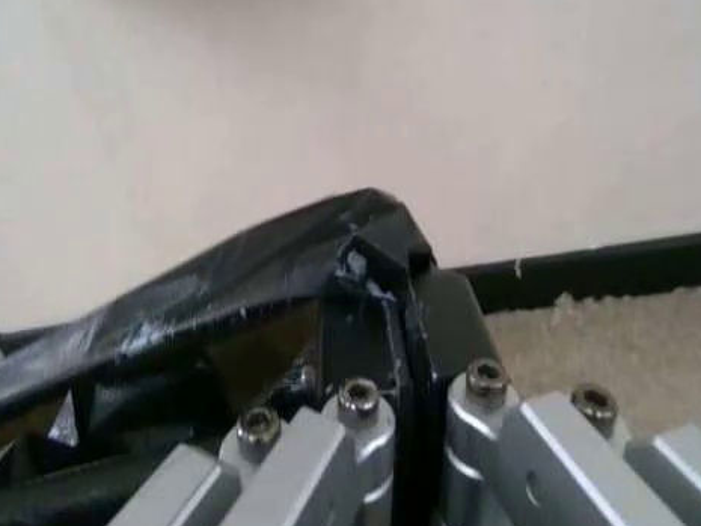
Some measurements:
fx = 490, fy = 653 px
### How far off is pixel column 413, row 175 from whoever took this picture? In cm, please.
around 51.5 cm

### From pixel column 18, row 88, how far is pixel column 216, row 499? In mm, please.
around 608 mm

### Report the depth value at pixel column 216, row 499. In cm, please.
around 7.2 cm

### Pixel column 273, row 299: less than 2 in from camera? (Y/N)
N

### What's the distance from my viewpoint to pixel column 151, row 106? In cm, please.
around 52.0 cm

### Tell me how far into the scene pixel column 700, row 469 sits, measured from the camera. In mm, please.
around 71 mm

